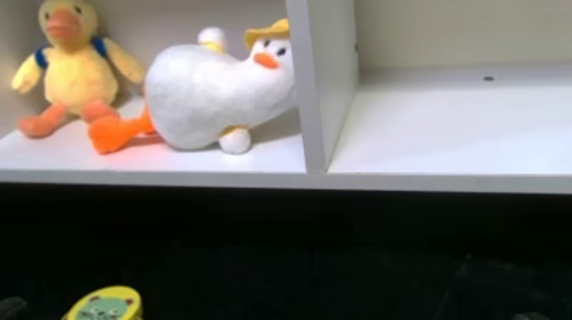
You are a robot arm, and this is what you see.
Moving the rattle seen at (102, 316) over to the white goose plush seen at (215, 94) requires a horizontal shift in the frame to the right.
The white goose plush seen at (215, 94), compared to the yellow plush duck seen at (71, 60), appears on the right side in the image.
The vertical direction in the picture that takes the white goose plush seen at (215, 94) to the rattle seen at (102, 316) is down.
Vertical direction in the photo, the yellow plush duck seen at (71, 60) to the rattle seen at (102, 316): down.
